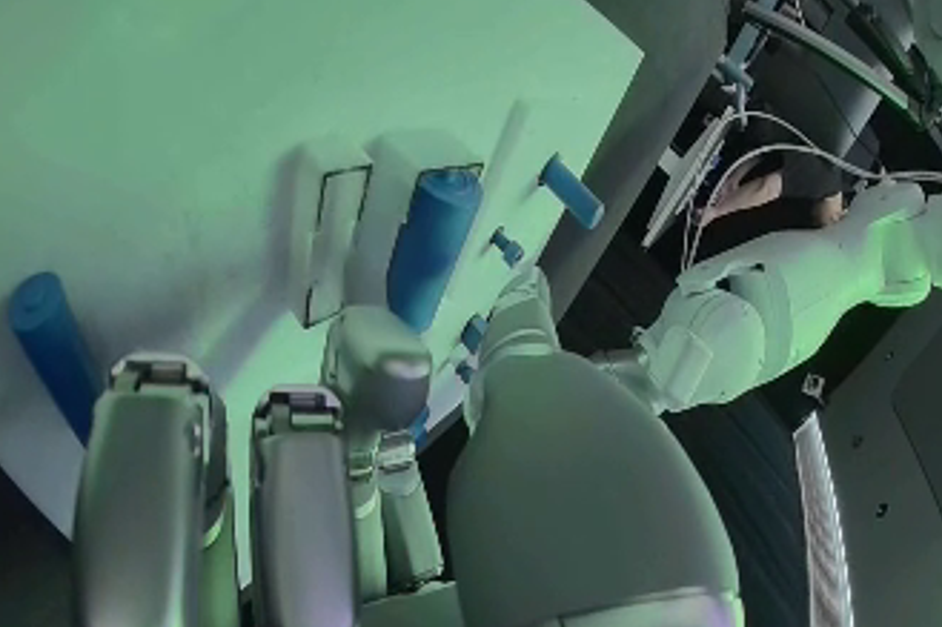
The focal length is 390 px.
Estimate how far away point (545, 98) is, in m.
0.188
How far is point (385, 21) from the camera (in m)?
0.098
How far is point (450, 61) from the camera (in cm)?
12.6
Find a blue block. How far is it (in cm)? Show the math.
Position in the image: (433, 241)
Endpoints: (400, 233), (459, 254)
Span in pixels = √((459 - 400)² + (254 - 233)²) = 63 px
Actual span ≈ 2.5 cm
Depth = focal length × actual span / span in pixels = 390 × 2.5 / 63 = 15.5 cm
